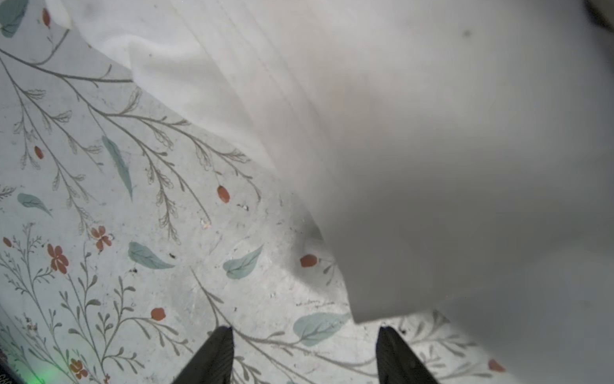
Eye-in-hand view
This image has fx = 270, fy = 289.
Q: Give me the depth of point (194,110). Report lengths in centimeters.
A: approximately 10.3 centimeters
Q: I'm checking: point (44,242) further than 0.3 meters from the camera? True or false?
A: false
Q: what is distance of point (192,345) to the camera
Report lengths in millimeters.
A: approximately 150 millimeters
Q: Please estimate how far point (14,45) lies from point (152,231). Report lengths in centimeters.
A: approximately 12.8 centimeters
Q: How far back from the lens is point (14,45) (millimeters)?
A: approximately 149 millimeters
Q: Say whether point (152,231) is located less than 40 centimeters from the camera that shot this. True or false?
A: true
